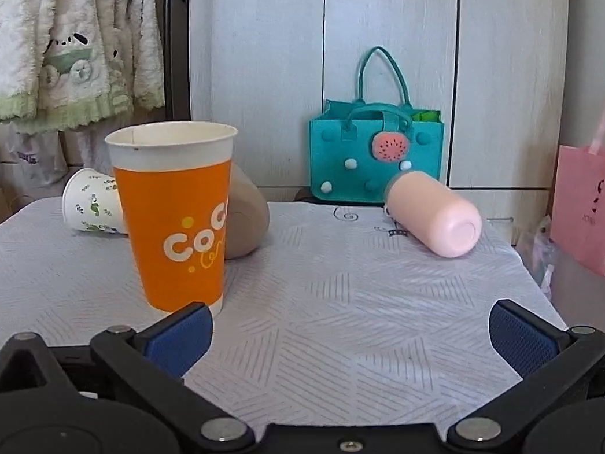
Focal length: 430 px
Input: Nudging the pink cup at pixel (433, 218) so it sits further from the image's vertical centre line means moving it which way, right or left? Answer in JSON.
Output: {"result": "right"}
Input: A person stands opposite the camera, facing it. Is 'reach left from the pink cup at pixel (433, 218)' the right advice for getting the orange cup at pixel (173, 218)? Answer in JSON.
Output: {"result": "no"}
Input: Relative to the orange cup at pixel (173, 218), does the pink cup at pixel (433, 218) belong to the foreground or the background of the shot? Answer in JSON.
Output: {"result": "the background"}
